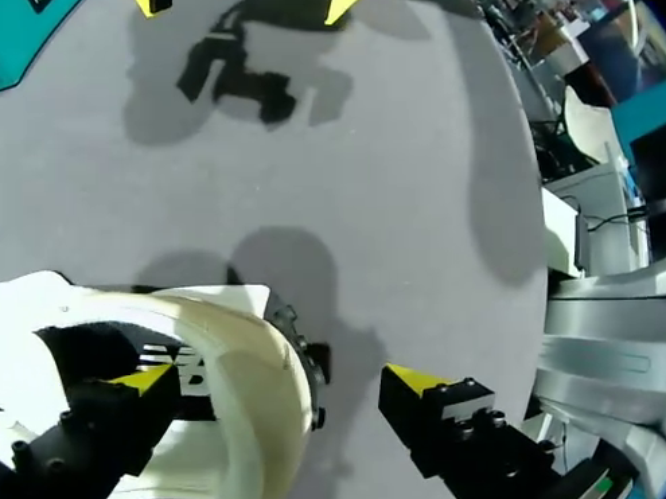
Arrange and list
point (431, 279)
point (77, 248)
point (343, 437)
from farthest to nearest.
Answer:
point (431, 279) → point (343, 437) → point (77, 248)

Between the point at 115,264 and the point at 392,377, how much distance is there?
0.568 feet

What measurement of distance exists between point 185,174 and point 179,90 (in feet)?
0.249

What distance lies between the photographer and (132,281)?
14.7 cm

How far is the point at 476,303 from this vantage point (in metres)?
0.220

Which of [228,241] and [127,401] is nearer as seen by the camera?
[127,401]

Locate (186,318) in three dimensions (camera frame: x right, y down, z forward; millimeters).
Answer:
(-45, 21, 78)

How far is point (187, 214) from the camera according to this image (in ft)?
0.536

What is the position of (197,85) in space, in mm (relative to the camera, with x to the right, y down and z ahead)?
(-99, -130, 176)

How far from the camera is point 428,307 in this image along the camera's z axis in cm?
20.4

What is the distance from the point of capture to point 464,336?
0.212m

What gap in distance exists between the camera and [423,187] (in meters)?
0.217

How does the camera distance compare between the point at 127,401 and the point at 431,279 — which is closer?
the point at 127,401

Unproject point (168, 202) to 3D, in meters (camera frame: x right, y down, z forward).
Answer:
(-0.104, -0.032, 0.160)

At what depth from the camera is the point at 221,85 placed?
181 mm

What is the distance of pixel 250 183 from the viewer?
0.178 metres

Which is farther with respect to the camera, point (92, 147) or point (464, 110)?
point (464, 110)

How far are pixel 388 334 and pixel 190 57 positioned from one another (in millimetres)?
271

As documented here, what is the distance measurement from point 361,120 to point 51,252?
0.256m

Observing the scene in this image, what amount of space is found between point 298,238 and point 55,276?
17.5 cm

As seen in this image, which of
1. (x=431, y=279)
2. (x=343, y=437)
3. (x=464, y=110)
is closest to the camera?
(x=343, y=437)

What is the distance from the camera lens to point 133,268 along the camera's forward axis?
5.83 inches
